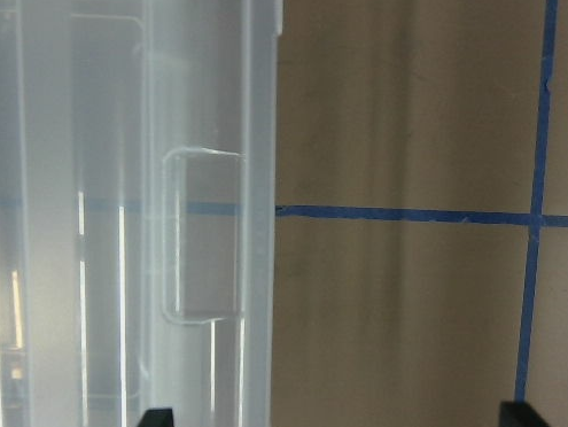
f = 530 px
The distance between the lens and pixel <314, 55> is 43.4 centimeters.
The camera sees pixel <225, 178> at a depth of 43.9 centimeters.
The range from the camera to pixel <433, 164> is 44.7 centimeters.
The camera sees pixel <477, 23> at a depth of 43.8 centimeters.
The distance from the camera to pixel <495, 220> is 45.3 centimeters.
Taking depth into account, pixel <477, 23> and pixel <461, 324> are 25.3 centimeters apart.
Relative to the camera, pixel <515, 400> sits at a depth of 46.8 centimeters.
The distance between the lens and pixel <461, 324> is 46.0 centimeters.
